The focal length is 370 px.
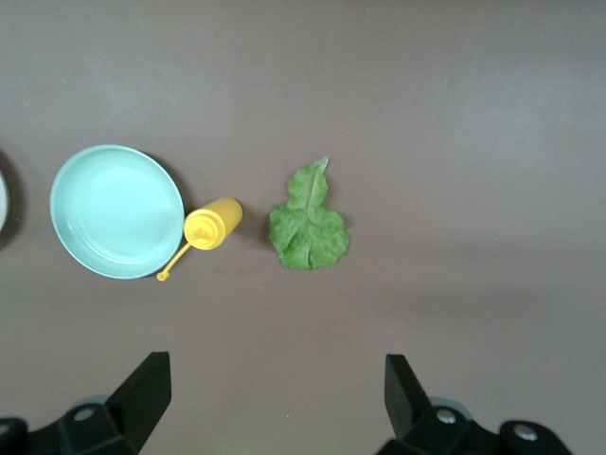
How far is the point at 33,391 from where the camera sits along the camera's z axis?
2.068ft

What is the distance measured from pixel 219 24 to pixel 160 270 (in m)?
0.374

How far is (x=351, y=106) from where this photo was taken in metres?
0.521

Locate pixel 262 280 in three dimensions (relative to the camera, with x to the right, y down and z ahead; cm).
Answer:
(-6.7, 8.0, 57.8)

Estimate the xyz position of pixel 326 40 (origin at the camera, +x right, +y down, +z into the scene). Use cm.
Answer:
(2.9, -26.1, 50.4)

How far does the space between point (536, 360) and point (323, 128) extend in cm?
50.8

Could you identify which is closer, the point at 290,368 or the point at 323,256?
the point at 323,256

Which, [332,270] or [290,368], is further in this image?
[290,368]

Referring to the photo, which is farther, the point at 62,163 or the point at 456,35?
the point at 62,163

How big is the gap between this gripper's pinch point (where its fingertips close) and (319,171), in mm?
388

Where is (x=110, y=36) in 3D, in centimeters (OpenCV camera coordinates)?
(-27.4, -27.1, 51.0)

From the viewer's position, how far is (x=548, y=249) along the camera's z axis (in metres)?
0.556

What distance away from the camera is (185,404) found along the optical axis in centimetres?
62.9

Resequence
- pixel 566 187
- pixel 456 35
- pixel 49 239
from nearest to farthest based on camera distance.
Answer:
pixel 456 35 < pixel 566 187 < pixel 49 239

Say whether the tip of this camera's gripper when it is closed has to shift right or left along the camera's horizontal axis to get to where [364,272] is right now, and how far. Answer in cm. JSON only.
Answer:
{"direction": "right", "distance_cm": 10.2}

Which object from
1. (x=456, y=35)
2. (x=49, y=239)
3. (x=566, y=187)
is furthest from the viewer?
(x=49, y=239)

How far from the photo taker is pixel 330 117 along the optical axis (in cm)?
52.5

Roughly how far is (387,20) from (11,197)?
617 mm

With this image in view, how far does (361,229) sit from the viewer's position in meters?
0.557

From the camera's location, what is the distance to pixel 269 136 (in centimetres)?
53.2

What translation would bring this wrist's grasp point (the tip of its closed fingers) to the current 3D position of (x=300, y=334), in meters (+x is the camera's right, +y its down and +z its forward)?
(0.003, 0.111, 0.432)

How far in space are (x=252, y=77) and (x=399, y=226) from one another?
0.304 m

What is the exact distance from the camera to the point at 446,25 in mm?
496

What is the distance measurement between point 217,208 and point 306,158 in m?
0.159

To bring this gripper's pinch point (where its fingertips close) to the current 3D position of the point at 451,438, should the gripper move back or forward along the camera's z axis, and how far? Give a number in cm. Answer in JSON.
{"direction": "back", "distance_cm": 6.9}

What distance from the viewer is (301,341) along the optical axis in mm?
598
